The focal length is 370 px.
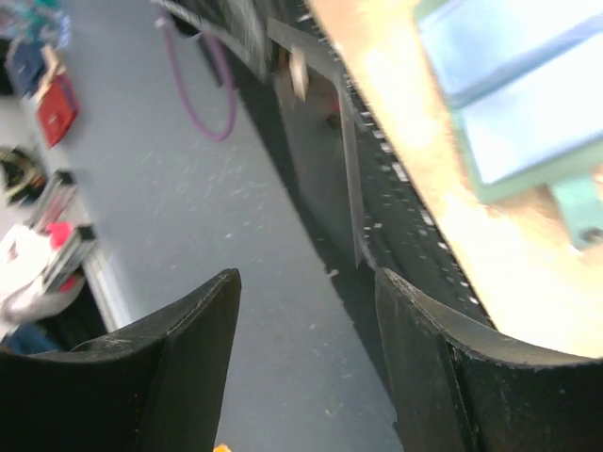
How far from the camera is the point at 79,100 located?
58.6 centimetres

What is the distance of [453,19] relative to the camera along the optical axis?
25.3 cm

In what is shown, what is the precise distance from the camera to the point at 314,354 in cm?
37.6

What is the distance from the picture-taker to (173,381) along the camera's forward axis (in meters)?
0.080

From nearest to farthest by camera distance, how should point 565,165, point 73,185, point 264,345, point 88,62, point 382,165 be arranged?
point 565,165, point 382,165, point 264,345, point 88,62, point 73,185

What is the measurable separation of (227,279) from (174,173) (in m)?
0.378

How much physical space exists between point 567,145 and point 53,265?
2.612 feet

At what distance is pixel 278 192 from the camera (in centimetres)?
37.5

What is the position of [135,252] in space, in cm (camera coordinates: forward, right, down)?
(55.1, -25.9, 3.2)

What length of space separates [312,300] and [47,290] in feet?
2.081

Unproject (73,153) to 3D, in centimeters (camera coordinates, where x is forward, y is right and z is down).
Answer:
(62.1, -39.8, -13.3)

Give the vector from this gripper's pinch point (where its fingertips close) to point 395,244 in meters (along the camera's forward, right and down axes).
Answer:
(0.162, 0.074, -0.007)

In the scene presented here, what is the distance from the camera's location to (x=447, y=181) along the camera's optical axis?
0.929ft

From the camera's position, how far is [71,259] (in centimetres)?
65.3

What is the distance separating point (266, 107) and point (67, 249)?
486 millimetres

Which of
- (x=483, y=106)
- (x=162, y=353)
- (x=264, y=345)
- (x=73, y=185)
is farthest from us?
(x=73, y=185)

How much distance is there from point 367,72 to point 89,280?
607 mm

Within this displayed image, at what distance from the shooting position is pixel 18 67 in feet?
2.080

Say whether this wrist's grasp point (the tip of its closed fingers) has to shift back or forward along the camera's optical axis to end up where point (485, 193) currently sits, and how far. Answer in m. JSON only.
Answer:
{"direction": "forward", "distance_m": 0.098}

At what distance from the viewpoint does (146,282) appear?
544 mm

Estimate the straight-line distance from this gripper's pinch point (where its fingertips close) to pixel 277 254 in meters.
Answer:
0.239

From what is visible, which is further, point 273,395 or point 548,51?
point 273,395

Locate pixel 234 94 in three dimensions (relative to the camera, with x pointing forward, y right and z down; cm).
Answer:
(39.1, -7.9, -14.5)

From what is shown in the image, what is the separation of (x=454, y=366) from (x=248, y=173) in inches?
13.75

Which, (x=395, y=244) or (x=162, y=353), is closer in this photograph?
(x=162, y=353)

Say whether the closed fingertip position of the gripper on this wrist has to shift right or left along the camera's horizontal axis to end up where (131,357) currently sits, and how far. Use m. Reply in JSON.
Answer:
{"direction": "left", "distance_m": 0.029}

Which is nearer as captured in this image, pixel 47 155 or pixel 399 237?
pixel 399 237
